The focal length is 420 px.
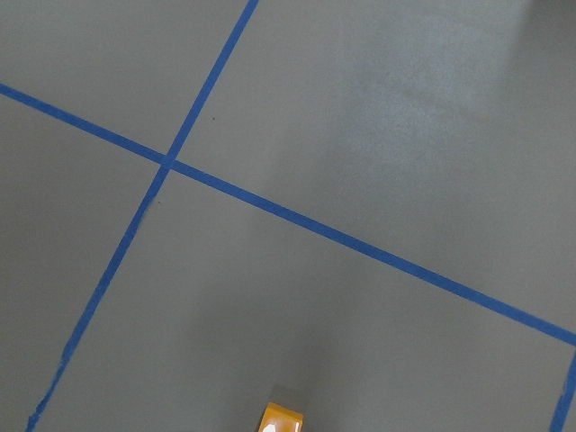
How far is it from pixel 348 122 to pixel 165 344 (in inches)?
10.40

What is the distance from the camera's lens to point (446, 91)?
1.307 feet

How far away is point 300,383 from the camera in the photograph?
1.171 feet

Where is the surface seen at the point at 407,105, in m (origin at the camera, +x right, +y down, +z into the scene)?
(0.113, -0.104, 0.398)

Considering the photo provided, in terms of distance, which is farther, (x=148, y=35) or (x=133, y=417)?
(x=148, y=35)

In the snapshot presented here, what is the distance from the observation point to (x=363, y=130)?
0.40 meters

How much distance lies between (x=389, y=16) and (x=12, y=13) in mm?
397

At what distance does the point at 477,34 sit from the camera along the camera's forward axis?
1.337 feet

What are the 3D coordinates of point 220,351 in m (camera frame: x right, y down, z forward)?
(-0.061, 0.120, 0.365)

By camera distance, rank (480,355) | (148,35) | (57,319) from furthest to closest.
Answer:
(148,35) → (57,319) → (480,355)

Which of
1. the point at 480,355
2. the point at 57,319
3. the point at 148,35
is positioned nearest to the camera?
the point at 480,355

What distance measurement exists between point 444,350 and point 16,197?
16.55 inches

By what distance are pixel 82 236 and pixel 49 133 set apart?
0.11 m

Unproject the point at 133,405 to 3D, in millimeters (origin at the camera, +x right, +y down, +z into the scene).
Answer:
(-135, 166, 361)

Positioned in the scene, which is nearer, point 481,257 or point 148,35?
point 481,257

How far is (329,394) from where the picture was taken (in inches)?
13.93

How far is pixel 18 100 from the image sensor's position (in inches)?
16.60

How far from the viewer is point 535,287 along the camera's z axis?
0.36m

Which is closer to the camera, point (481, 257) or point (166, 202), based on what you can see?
point (481, 257)

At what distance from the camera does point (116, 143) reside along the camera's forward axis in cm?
40.7

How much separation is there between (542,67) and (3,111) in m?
0.53

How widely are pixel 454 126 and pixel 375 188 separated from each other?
9.6 cm

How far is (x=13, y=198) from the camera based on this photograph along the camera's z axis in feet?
1.32
